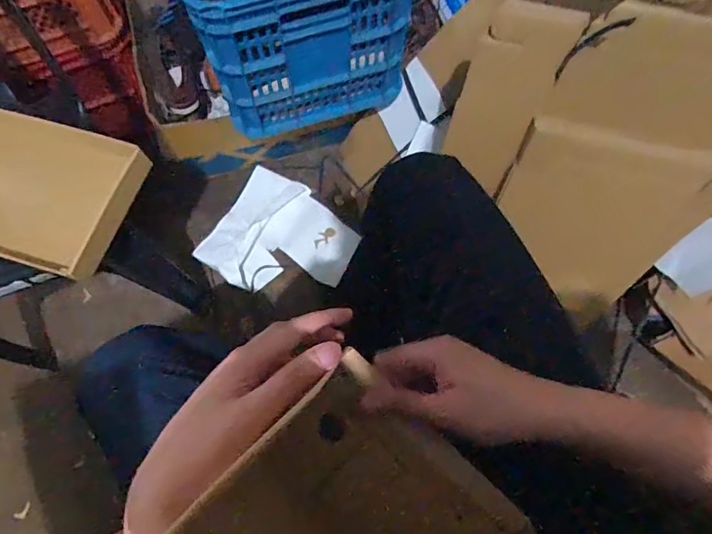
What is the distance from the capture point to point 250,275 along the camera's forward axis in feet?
3.46

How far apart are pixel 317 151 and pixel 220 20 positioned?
0.52 meters

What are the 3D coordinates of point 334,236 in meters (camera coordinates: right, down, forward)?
(-0.054, -0.075, 1.102)

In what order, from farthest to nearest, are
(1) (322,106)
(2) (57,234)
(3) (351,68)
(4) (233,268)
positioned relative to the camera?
(4) (233,268), (1) (322,106), (3) (351,68), (2) (57,234)

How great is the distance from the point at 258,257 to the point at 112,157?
461 mm

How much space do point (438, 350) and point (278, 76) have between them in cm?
59.3

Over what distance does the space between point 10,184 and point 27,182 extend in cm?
3.2

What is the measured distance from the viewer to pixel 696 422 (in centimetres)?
29.8

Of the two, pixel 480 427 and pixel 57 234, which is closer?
pixel 480 427

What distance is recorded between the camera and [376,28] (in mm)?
719

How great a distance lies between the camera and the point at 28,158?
2.206 feet

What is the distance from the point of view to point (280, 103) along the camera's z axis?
2.722 feet

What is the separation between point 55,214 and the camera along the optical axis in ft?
2.15

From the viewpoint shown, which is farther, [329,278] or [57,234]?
[329,278]

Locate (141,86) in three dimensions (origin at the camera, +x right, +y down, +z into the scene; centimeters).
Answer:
(-47.0, -39.4, 96.4)

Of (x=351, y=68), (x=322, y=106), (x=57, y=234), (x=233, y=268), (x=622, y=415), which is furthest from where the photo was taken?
(x=233, y=268)

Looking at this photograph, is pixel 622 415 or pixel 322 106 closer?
pixel 622 415

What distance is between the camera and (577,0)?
0.63 metres

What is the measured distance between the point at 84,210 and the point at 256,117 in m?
0.35

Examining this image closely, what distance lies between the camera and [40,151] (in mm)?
668

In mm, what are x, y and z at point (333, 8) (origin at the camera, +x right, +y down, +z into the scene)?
(-35, -384, 664)

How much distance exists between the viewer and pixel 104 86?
2.967 feet

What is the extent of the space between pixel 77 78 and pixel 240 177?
383 millimetres
